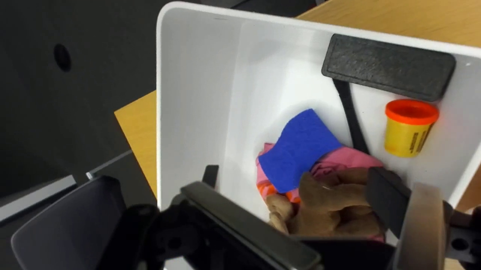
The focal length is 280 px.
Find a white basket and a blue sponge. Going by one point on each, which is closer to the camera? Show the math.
White basket: pixel (241, 79), depth ≈ 42.8 cm
Blue sponge: pixel (306, 141), depth ≈ 37.9 cm
Compare the depths: 37.9 < 42.8
Answer: blue sponge
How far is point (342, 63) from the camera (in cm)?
31.3
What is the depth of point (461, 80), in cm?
27.3
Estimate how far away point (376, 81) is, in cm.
30.7
